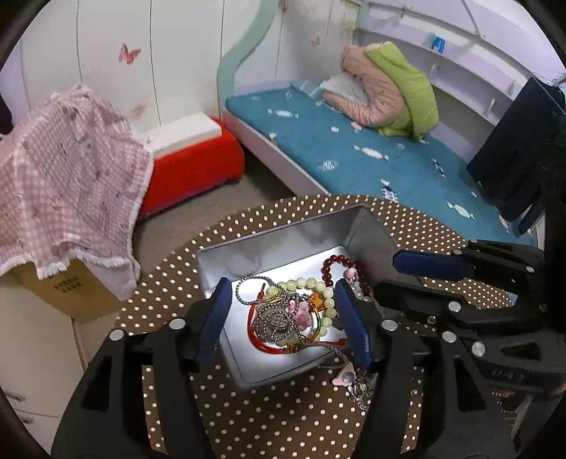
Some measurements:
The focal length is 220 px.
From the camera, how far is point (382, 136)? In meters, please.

approx. 1.036 m

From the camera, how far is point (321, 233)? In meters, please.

approx. 0.185 m

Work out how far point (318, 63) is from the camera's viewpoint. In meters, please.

approx. 1.284 m

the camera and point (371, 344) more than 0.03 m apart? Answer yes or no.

yes

